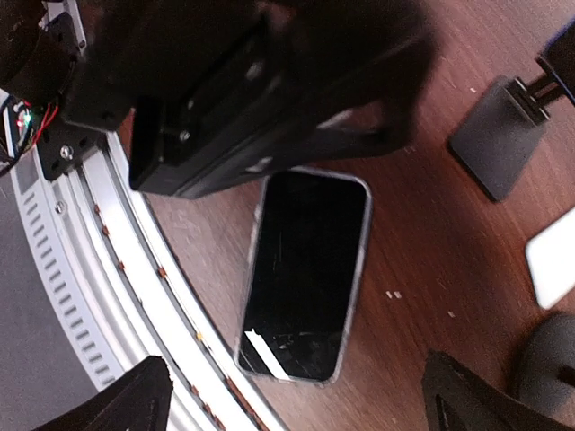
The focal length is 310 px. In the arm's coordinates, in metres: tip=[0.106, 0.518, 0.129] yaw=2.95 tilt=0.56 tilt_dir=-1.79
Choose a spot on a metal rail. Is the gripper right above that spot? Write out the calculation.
Metal rail: at (108, 269)
Going straight down, the gripper lands at: (294, 315)
Gap right in the image ~ -0.143 m
Gap up in the image ~ 0.030 m
Image right, in the arm's axes = (cos(yaw), sin(yaw)) = (cos(2.95), sin(2.95)) = (-0.982, 0.190)
Image up, in the arm's axes = (-sin(yaw), cos(yaw)) = (-0.190, -0.982)
Move = gap right * image right + gap up * image up = -0.143 * (-0.982, 0.190) + 0.030 * (-0.190, -0.982) = (0.135, -0.057) m
New position = tip + move = (0.106, 0.518) + (0.135, -0.057) = (0.241, 0.461) m
Distance to move = sqrt(0.135**2 + (-0.057)**2) = 0.147 m
Lined up (within 0.02 m)? 0.147 >= 0.02, so no
